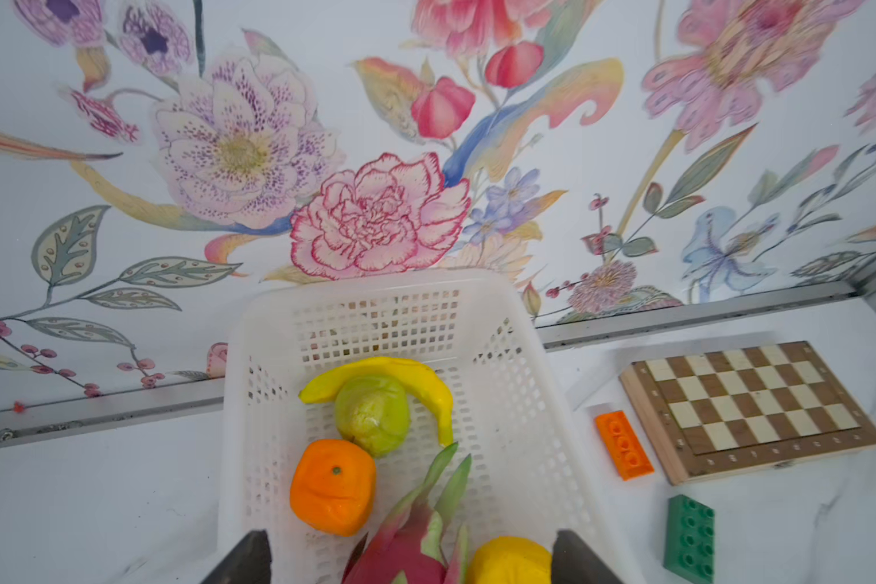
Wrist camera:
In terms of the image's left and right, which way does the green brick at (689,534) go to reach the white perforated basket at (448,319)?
left
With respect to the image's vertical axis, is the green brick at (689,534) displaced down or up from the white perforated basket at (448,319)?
down
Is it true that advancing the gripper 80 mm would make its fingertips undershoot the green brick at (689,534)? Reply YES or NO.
YES.
